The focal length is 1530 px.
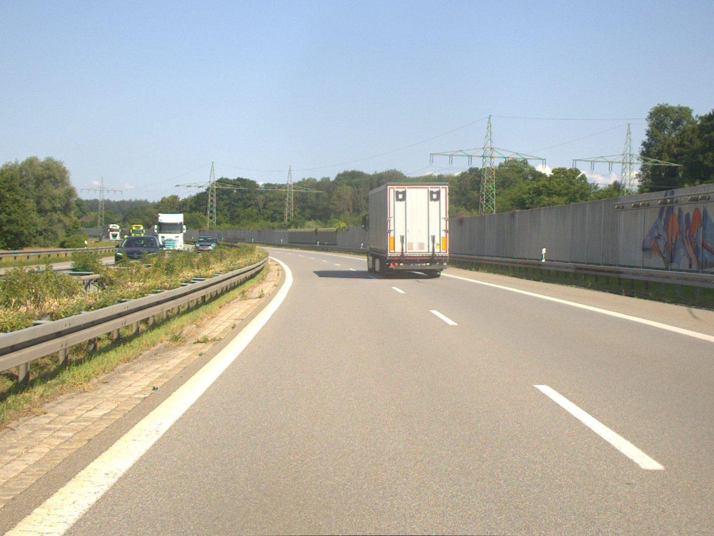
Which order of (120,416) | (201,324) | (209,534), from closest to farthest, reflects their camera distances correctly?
(209,534)
(120,416)
(201,324)

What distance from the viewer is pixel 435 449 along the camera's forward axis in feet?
36.8

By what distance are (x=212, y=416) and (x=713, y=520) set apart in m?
5.94

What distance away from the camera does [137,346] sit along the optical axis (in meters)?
19.6

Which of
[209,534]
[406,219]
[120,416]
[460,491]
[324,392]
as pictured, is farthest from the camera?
[406,219]

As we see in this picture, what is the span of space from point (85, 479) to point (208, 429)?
2.73 m

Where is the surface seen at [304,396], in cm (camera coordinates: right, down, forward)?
(-51, 124, 1493)

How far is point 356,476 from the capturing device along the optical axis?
32.5 ft

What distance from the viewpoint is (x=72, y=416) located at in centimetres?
1333

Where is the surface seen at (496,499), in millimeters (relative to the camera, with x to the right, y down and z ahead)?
(825, 1354, 9012)

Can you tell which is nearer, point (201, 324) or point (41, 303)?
point (41, 303)

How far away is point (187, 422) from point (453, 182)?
50.1 meters

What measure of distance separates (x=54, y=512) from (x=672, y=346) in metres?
14.6

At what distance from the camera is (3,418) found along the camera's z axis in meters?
12.3

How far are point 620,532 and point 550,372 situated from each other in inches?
385

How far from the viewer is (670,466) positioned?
405 inches

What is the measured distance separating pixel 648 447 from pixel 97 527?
15.2 ft

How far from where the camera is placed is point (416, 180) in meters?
62.2

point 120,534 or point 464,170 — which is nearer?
point 120,534

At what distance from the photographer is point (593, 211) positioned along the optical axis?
2536 inches

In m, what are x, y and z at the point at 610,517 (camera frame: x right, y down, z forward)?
(1.41, 1.37, 8.48)

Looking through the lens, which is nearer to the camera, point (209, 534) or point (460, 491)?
point (209, 534)

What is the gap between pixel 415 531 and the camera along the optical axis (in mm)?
8031
